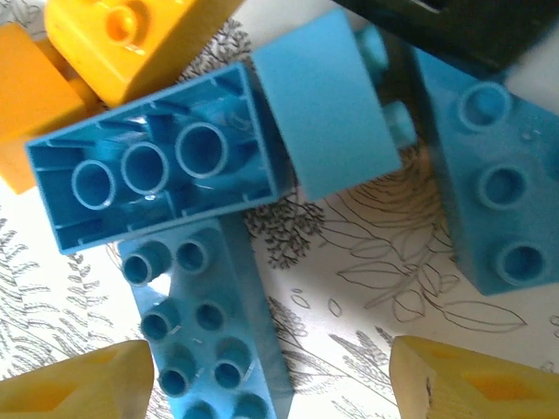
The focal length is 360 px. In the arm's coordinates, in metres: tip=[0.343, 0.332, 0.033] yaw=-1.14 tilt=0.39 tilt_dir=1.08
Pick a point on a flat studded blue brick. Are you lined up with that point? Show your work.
Flat studded blue brick: at (204, 339)
Where the gripper would land: (277, 341)
Error right in the picture ≈ -0.018 m
Error up in the picture ≈ 0.003 m
Picture right, in the arm's axes = (cos(yaw), sin(yaw)) = (cos(-1.14), sin(-1.14)) = (0.418, -0.909)
Picture up, in the arm's axes = (-sin(yaw), cos(yaw)) = (0.909, 0.418)
Move = error right × picture right + error up × picture up = -0.018 × (0.418, -0.909) + 0.003 × (0.909, 0.418) = (-0.005, 0.018) m
Target = tip + move = (0.343, 0.332) + (-0.005, 0.018) = (0.338, 0.350) m
Distance to move = √((-0.005)² + 0.018²) = 0.019 m
Lined up (within 0.02 m)? 0.019 < 0.02, so yes
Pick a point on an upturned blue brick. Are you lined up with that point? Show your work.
Upturned blue brick: at (155, 167)
Where the gripper would land: (277, 341)
Error right in the picture ≈ -0.032 m
Error up in the picture ≈ 0.049 m
Picture right, in the arm's axes = (cos(yaw), sin(yaw)) = (cos(-1.14), sin(-1.14)) = (0.418, -0.909)
Picture up, in the arm's axes = (-sin(yaw), cos(yaw)) = (0.909, 0.418)
Move = error right × picture right + error up × picture up = -0.032 × (0.418, -0.909) + 0.049 × (0.909, 0.418) = (0.031, 0.050) m
Target = tip + move = (0.343, 0.332) + (0.031, 0.050) = (0.374, 0.382) m
Distance to move = √(0.031² + 0.050²) = 0.059 m
Lined up (within 0.02 m)? 0.059 ≥ 0.02, so no
